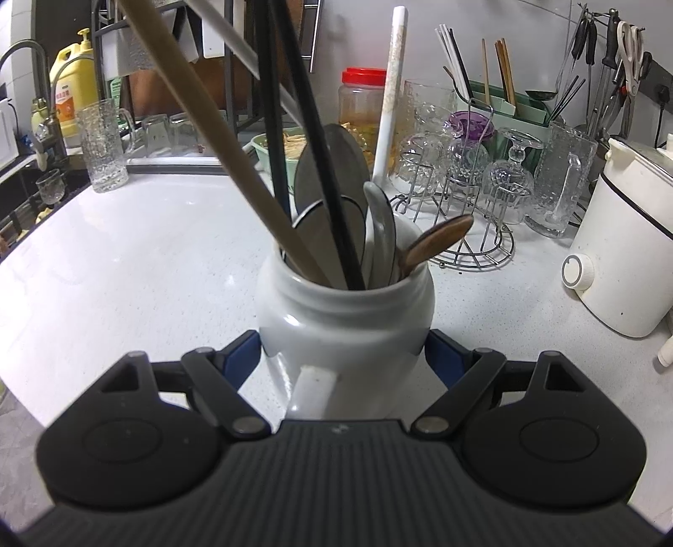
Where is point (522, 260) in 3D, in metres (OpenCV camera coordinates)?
(0.221, 0.003, 0.334)

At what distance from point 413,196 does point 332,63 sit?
11.56 inches

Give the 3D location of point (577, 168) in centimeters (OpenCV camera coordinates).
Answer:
(29.1, -11.1, 29.0)

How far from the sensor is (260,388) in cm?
20.1

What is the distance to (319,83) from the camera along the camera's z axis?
1.658ft

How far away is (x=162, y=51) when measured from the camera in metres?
0.04

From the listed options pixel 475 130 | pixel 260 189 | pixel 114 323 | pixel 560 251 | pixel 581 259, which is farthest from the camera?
pixel 560 251

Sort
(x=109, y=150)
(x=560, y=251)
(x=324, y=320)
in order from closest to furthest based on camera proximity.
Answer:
(x=324, y=320) → (x=560, y=251) → (x=109, y=150)

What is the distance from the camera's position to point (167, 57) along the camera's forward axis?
0.04 meters

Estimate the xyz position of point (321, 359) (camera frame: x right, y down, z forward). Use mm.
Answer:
(-6, 34, 100)

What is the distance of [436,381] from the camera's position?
0.21m

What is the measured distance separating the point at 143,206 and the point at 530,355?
1.672 ft

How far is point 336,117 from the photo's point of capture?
543 millimetres

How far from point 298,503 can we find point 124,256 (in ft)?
1.20

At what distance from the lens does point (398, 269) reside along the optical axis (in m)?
0.11

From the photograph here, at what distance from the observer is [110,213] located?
37.4cm

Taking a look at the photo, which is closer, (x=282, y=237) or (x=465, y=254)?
(x=282, y=237)

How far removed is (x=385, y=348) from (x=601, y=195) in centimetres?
31.7

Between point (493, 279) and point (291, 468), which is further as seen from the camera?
point (493, 279)

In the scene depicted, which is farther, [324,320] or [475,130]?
[475,130]

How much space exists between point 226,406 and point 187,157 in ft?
1.69

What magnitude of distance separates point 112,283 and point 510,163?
47.1cm

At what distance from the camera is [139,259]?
0.30 metres
